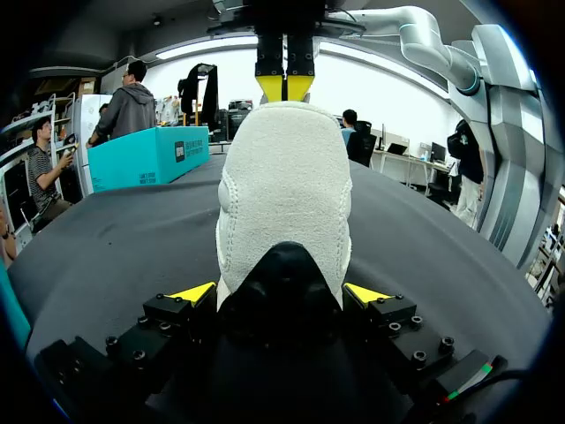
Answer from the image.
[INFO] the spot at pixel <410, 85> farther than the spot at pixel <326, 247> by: 2.4m
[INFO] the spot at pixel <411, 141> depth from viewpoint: 3.0m
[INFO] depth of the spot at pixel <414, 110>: 2.7m
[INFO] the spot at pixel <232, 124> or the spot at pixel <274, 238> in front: The spot at pixel <274, 238>
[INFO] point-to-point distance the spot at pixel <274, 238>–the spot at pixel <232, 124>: 2.8m
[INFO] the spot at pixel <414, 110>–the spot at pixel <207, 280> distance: 4.5m
